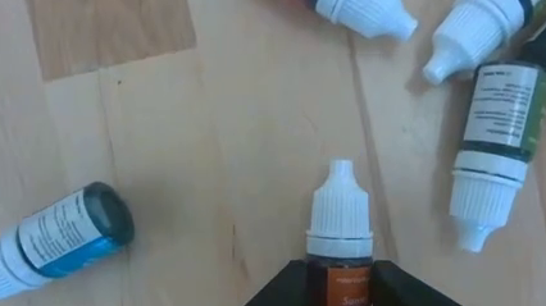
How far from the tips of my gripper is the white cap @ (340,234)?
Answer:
1.2cm
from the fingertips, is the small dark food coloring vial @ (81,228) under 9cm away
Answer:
Yep
